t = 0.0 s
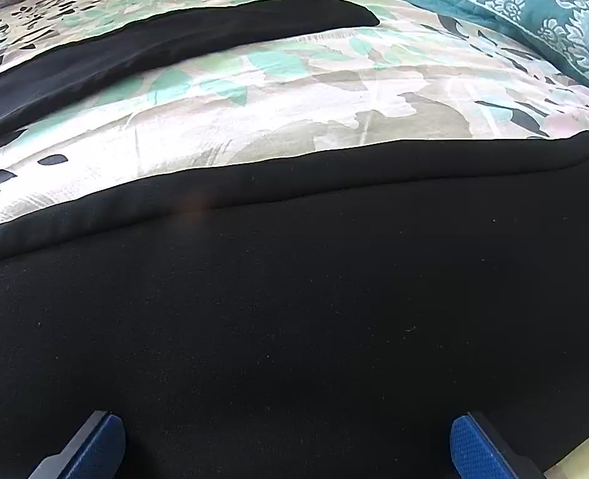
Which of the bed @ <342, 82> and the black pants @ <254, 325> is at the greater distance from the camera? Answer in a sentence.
The bed is deeper.

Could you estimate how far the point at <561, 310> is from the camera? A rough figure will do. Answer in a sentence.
The depth is 115 millimetres.

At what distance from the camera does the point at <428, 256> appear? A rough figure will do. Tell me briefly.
Approximately 130 millimetres.

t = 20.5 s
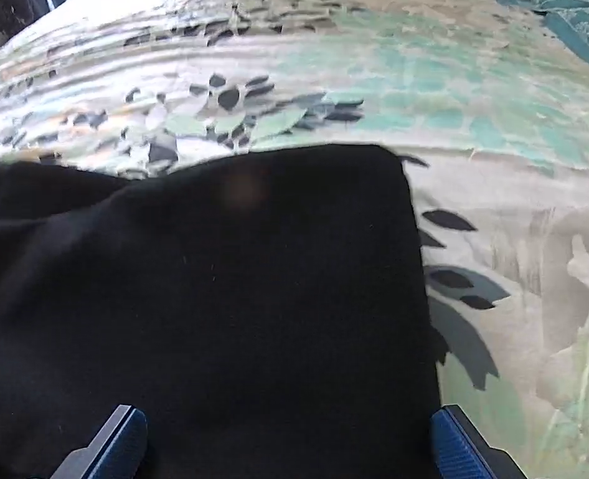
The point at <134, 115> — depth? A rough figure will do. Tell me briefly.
About 329 millimetres.

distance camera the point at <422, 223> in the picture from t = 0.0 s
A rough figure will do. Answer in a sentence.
It's 140 millimetres away.

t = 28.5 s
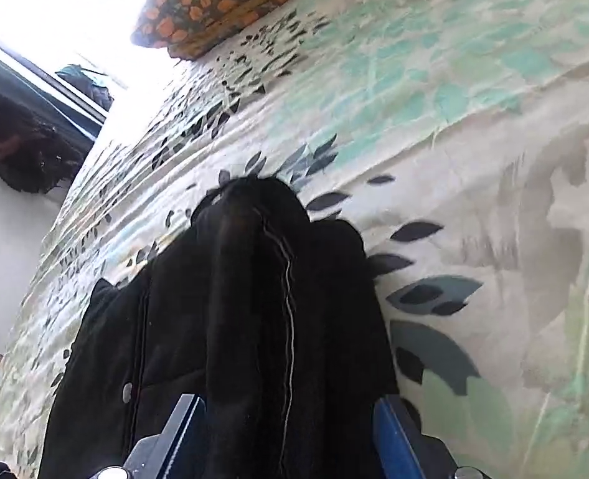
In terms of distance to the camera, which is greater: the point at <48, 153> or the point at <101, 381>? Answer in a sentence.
The point at <48, 153>, it's more distant.

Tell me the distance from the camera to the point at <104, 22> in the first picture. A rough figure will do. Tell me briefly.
About 391 millimetres.

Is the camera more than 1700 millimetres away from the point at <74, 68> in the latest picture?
yes

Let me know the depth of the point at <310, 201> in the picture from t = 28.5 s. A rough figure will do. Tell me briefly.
Close to 299 millimetres.

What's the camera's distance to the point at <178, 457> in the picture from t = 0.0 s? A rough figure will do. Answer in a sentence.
Its depth is about 84 millimetres.

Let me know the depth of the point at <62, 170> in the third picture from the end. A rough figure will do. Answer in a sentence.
That's 173 millimetres.

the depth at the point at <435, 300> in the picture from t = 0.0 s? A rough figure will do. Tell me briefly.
Approximately 118 millimetres.

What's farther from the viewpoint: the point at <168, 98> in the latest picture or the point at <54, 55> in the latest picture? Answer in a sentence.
I'd go with the point at <54, 55> in the latest picture.

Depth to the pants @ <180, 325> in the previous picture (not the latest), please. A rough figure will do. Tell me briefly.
Roughly 141 millimetres.

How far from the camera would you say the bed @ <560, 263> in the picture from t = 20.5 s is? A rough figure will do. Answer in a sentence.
It's roughly 183 millimetres from the lens.

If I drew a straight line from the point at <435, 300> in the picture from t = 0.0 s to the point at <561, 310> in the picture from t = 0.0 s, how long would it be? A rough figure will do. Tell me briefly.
53 millimetres or so.

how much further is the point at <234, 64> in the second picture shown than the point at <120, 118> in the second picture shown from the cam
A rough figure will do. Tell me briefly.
About 68 millimetres.

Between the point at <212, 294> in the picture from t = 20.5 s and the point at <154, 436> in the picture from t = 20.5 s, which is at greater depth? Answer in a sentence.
That's the point at <212, 294> in the picture from t = 20.5 s.

